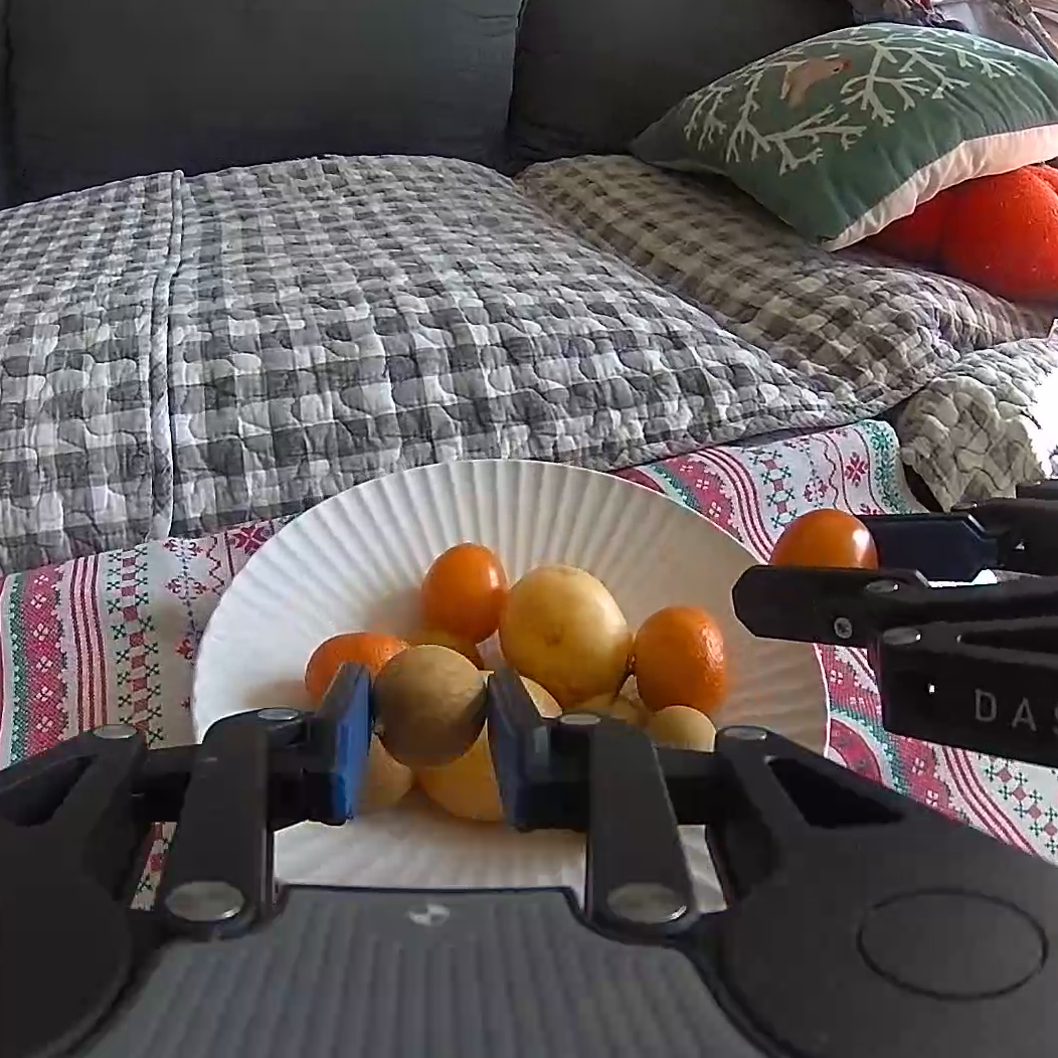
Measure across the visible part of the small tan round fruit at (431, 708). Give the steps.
True span ≈ 2.5 cm
Endpoints: (420, 645), (441, 763)
Span in the image = sqrt((441 - 420)^2 + (763 - 645)^2) = 120 px
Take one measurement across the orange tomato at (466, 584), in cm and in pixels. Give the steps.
True span ≈ 3.5 cm
Endpoints: (449, 632), (481, 545)
Span in the image = sqrt((481 - 449)^2 + (632 - 545)^2) = 93 px
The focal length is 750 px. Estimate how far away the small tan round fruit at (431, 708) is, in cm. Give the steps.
Depth = focal length * true span / span in the image = 750 * 2.5 / 120 = 15.6 cm
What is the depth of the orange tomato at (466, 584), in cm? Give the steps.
Depth = focal length * true span / span in the image = 750 * 3.5 / 93 = 28.2 cm
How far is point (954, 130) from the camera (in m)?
0.397
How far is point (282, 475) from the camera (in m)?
0.344
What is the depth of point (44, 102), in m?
0.639
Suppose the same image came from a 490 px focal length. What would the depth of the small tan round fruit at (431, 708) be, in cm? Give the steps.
Depth = focal length * true span / span in the image = 490 * 2.5 / 120 = 10.2 cm
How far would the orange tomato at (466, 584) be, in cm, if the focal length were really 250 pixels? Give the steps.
Depth = focal length * true span / span in the image = 250 * 3.5 / 93 = 9.4 cm
